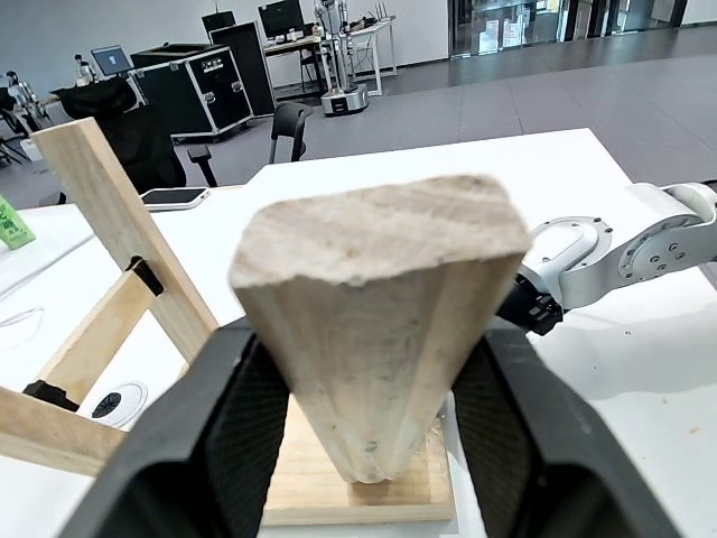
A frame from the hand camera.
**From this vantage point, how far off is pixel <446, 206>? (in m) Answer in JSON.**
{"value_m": 0.062}

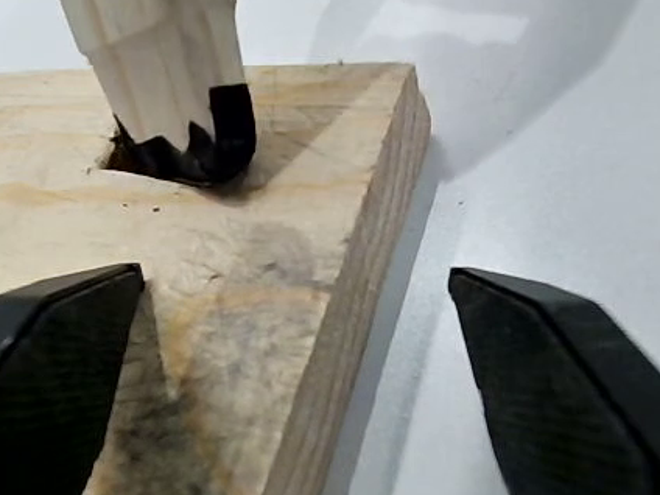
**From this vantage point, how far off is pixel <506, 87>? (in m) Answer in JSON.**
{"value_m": 0.137}

